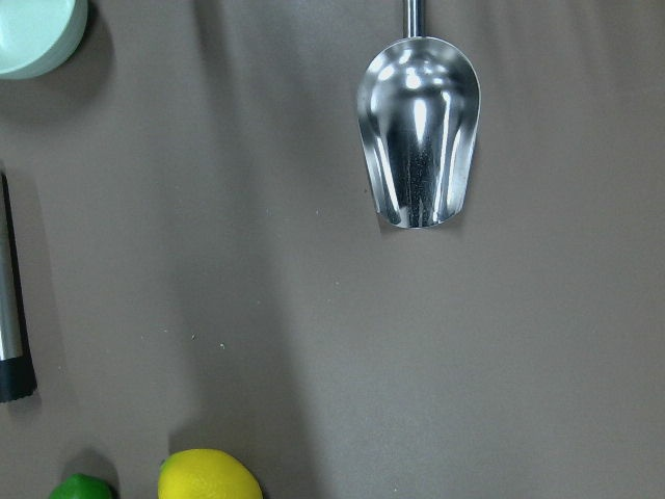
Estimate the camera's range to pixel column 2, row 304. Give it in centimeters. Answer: 40.9 cm
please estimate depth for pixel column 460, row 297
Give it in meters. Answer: 0.409 m
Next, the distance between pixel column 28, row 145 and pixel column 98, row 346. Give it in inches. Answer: 7.6 in
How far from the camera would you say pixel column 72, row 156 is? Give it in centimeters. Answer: 42.9 cm
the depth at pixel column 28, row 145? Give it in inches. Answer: 17.0 in
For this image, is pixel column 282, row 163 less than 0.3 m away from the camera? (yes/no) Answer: no
